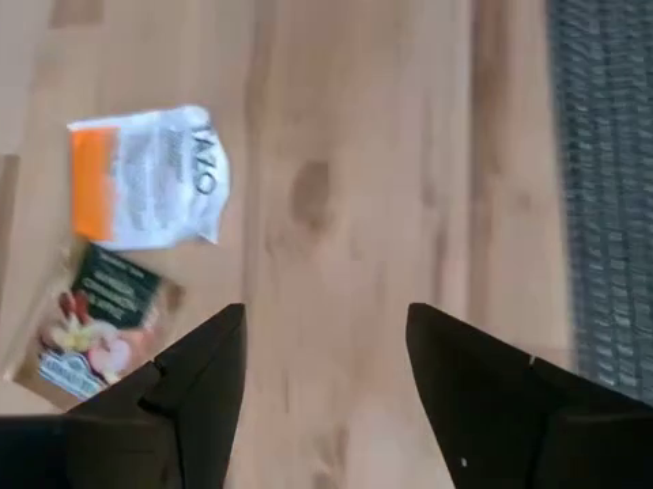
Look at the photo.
**Question:** At what distance from the camera does the surface at (369, 277) appear (mm)?
**Answer:** 186

**Question:** So how far away from us is the surface at (23, 348) in this picture (mm)?
**Answer:** 199

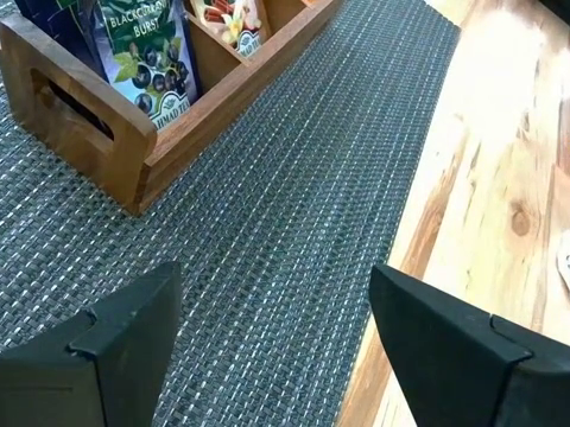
**Question:** At what distance from the camera does the surface at (417, 24) appear (mm)?
**Answer:** 387

**Question:** So how far away from us is the surface at (501, 119) in this picture (mm)?
**Answer:** 377

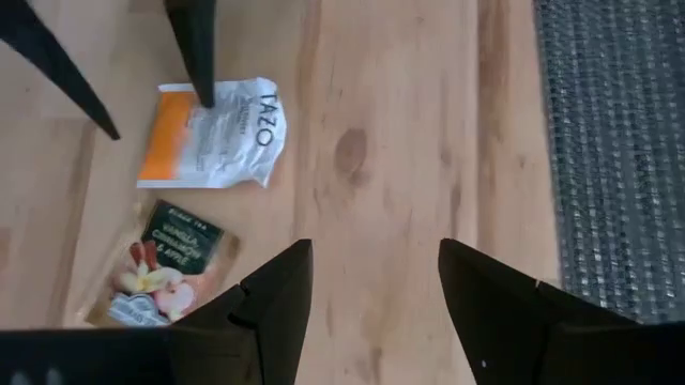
**Question:** At what distance from the camera does the surface at (124, 239) appear (mm)?
**Answer:** 192

**Question:** So how far away from us is the surface at (384, 277) in this picture (mm)?
**Answer:** 172

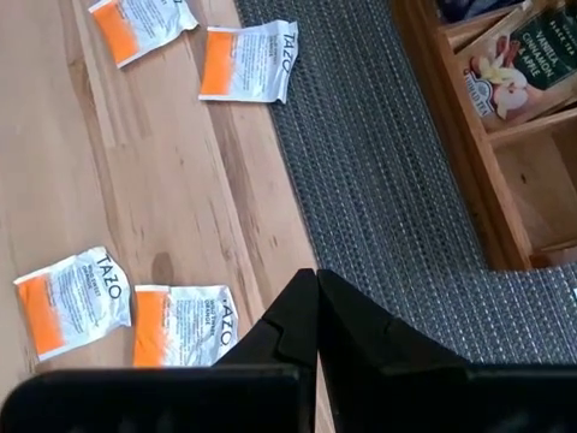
**Question:** At what distance from the camera does the surface at (165, 162) appear (mm)?
**Answer:** 302

**Question:** So how far away from us is the surface at (95, 272) in this picture (mm)?
**Answer:** 287

